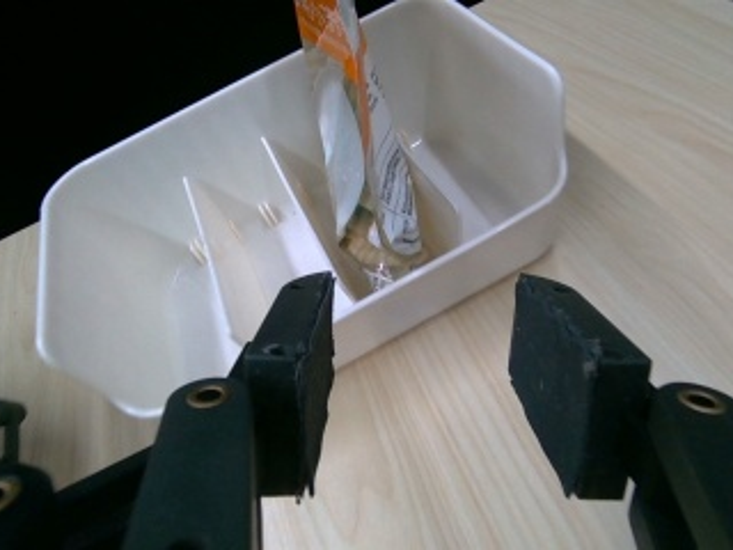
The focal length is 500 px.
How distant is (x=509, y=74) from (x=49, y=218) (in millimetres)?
239

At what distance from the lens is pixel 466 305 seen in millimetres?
253

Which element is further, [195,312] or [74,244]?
[195,312]

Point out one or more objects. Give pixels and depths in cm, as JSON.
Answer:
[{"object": "table", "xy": [718, 207], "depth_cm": 24.7}]

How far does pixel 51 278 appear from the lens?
0.238 meters

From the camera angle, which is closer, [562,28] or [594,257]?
[594,257]

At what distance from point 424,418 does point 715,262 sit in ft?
0.509

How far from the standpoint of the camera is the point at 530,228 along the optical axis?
22.9 centimetres

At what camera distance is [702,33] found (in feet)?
1.074

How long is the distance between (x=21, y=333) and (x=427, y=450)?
0.302 metres

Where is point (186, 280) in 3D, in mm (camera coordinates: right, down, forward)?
(-117, 4, 327)

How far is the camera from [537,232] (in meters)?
0.234

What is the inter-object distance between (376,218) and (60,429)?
22.3cm

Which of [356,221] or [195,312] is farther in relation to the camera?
[195,312]

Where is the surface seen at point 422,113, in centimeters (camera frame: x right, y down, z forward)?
(3.6, -10.2, 31.4)

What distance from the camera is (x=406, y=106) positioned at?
309mm

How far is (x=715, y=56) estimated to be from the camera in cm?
31.1

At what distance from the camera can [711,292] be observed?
22.2cm
